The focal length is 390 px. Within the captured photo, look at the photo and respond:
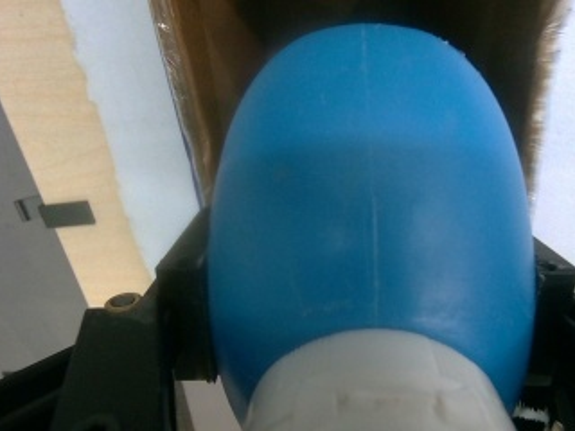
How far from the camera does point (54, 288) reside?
1.17 m

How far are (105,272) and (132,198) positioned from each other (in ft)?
0.29

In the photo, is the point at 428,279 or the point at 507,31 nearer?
the point at 428,279

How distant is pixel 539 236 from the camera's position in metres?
0.28

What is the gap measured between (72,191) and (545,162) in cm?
36.1

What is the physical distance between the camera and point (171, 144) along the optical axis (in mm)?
292

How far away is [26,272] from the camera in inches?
45.37

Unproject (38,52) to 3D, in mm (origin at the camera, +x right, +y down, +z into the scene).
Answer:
(-174, -114, 282)

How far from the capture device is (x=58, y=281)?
1.15 meters

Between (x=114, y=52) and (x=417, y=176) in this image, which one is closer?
(x=417, y=176)

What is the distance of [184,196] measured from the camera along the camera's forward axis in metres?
0.31

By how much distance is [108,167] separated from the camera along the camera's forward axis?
0.31m

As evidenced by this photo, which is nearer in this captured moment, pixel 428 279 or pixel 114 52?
pixel 428 279

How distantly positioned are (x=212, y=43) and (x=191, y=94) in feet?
0.11

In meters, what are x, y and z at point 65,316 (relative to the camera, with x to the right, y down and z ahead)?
(-0.667, 0.306, 1.207)

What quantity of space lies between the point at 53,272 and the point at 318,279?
1.28 m

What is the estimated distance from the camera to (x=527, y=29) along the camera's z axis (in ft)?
0.32

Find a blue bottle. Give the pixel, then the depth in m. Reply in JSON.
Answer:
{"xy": [369, 180], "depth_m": 0.062}
